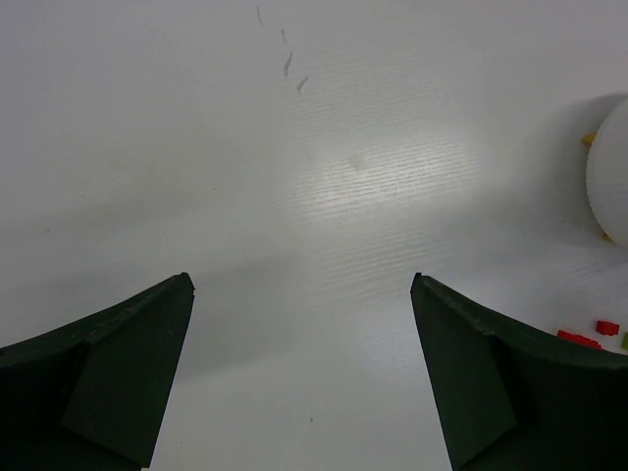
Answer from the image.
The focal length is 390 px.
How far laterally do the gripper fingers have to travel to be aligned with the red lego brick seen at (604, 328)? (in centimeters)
right 26.8 cm
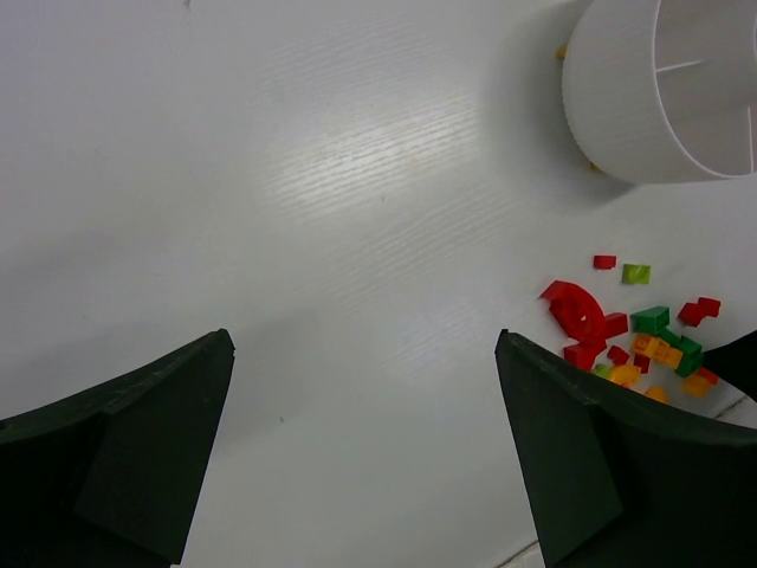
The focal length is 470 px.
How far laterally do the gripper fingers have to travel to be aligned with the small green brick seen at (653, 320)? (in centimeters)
right 23.3 cm
